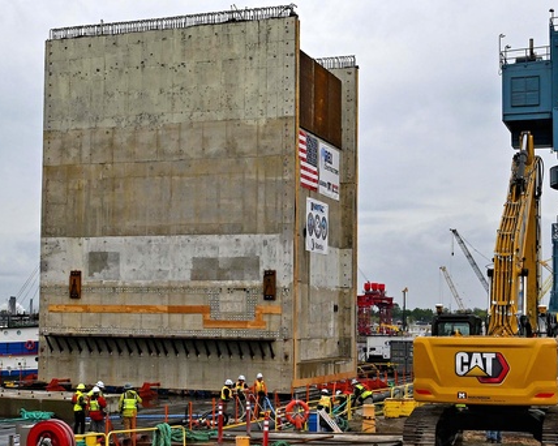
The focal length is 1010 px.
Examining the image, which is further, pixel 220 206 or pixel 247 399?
pixel 220 206

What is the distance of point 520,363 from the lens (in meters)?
19.6

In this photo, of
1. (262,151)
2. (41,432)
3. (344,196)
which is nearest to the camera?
(41,432)

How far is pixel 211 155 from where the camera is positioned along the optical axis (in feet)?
139

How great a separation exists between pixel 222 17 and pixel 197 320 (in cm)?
1291

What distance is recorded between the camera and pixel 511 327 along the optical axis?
75.1ft

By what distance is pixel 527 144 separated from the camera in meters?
26.3

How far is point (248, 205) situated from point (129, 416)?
1667cm

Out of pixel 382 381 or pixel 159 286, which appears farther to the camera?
pixel 382 381

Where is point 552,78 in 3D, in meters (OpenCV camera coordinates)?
(13.17, -7.02, 50.97)

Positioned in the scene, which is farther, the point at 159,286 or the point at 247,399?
the point at 159,286

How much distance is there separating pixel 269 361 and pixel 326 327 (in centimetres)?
558

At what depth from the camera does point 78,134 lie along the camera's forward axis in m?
44.3

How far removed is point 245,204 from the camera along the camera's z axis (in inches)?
1651

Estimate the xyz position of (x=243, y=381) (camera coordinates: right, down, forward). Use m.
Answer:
(-1.25, 5.41, 34.43)

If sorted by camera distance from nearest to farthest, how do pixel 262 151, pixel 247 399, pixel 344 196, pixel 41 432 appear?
pixel 41 432 < pixel 247 399 < pixel 262 151 < pixel 344 196

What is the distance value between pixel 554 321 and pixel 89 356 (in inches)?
914

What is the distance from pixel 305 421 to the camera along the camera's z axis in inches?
1032

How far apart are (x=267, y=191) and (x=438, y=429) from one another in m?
21.8

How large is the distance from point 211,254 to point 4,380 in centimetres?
1417

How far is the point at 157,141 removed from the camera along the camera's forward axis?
142 feet

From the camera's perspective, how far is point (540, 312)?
1037 inches

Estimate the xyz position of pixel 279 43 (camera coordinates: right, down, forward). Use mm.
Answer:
(-20, -7432, 42047)
